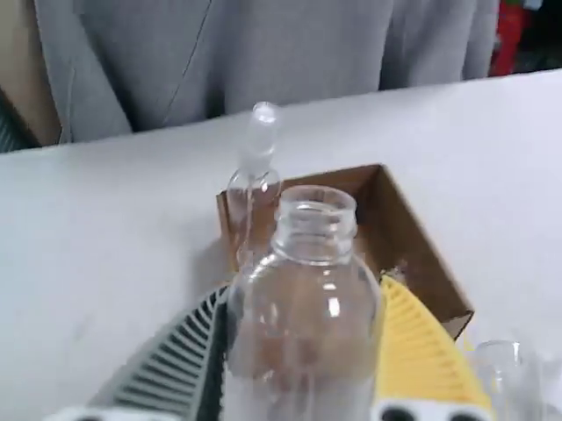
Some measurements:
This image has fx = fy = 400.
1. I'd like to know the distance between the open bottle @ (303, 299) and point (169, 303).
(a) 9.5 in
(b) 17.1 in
a
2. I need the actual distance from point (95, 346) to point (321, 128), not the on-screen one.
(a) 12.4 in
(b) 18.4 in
a
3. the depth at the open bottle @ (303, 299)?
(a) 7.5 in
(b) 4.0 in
b
